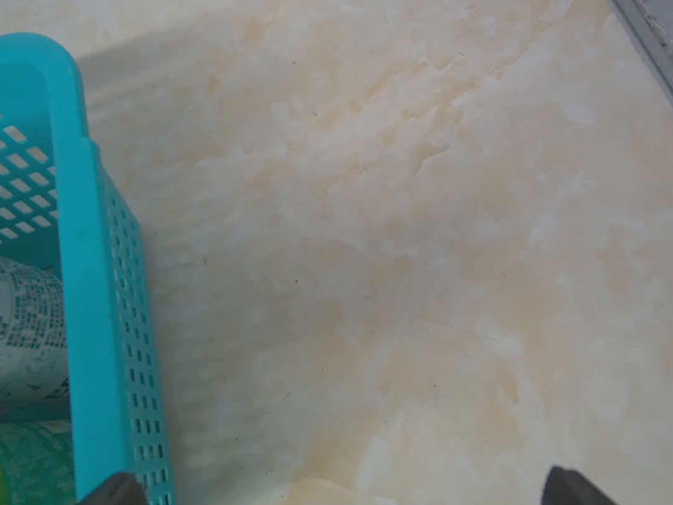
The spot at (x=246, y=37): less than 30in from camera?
Yes
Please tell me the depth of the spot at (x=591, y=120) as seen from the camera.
About 9.3in.
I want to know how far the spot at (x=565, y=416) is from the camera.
Close to 7.9in.
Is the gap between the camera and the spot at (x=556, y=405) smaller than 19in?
Yes
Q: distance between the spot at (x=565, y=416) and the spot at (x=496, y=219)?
Close to 3.8in.
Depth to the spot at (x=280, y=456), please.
The depth is 8.5in.
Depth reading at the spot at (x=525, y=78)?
Looks like 9.8in.
